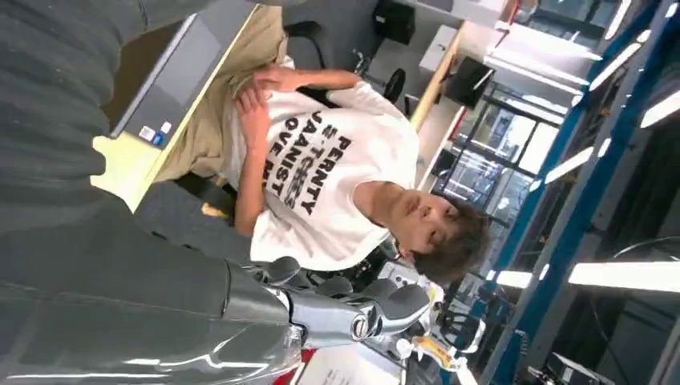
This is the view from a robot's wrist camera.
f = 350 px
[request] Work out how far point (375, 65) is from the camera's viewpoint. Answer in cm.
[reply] 297.1 centimetres.
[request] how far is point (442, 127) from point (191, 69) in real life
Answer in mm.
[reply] 2588 millimetres.
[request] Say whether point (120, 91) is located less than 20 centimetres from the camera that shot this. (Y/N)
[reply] N.
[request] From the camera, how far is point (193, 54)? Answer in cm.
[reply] 53.0 centimetres.
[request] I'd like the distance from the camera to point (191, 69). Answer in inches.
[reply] 21.2 inches.
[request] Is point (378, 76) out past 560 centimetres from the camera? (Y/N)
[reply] N.
